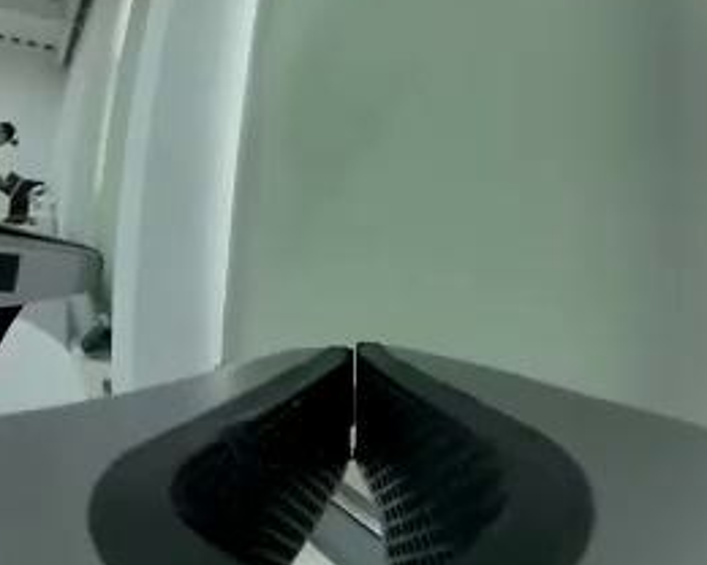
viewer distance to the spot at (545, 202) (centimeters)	34.1
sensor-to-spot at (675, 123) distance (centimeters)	24.5
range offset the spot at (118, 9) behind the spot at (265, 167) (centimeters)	125.5
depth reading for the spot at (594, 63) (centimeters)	28.1
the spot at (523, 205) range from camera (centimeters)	35.8
